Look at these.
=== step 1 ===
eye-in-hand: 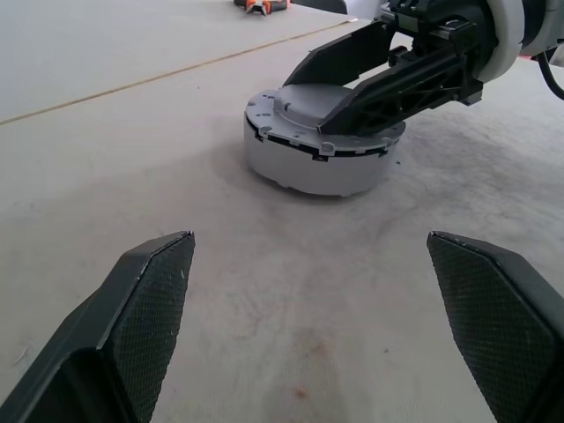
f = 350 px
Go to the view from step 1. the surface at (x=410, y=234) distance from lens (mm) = 188
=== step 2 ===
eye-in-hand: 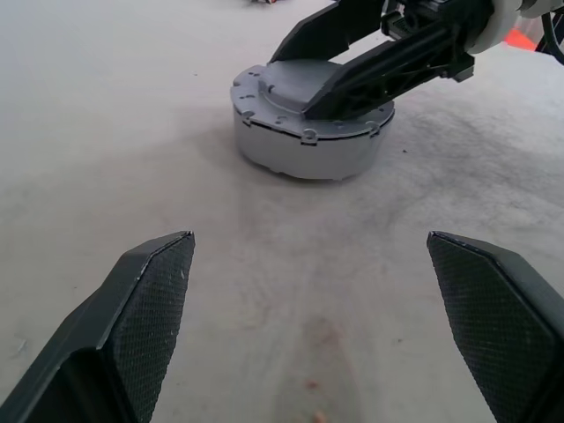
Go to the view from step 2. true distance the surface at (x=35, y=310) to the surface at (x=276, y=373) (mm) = 94
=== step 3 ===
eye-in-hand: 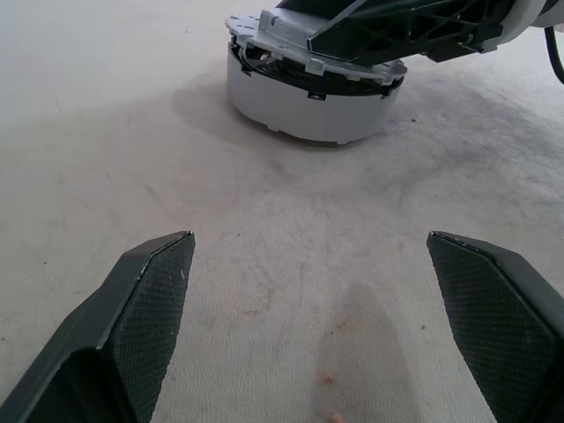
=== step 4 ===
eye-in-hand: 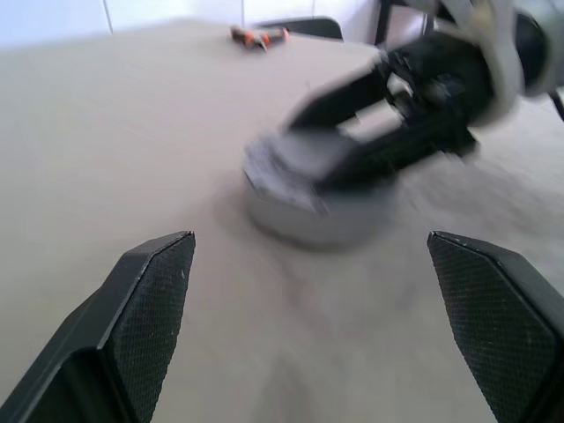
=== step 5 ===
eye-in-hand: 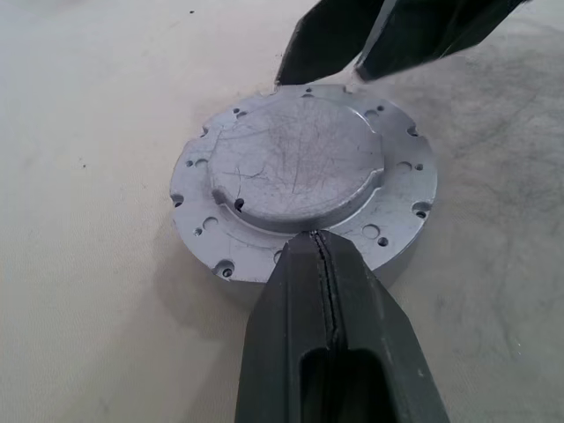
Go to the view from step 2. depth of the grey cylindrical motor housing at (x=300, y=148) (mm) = 174
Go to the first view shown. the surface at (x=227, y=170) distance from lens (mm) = 216
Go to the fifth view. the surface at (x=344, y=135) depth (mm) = 126
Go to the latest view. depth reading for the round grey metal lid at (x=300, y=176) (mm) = 116
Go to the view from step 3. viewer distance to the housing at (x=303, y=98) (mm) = 157
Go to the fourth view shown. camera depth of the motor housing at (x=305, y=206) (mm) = 173
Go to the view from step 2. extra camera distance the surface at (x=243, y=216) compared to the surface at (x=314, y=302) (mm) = 33
